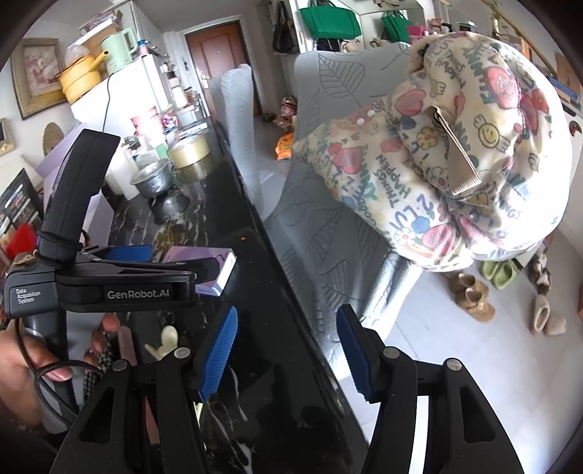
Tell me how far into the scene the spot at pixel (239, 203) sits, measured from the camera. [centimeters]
31.3 cm

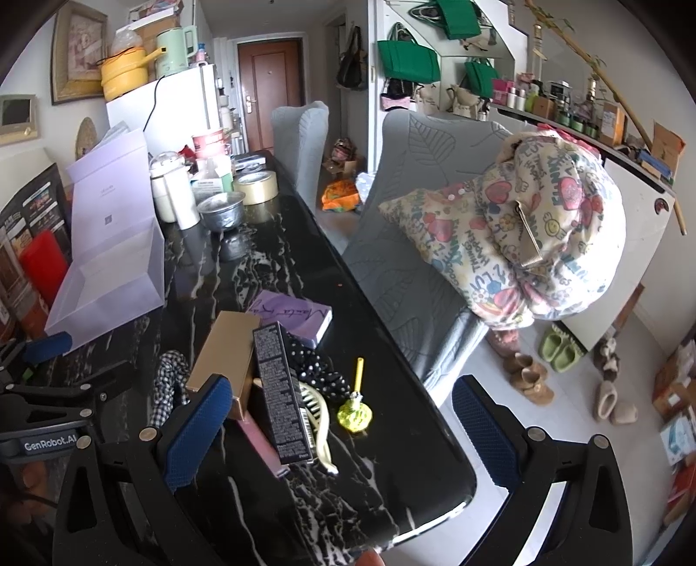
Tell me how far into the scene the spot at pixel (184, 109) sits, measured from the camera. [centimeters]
75.9 cm

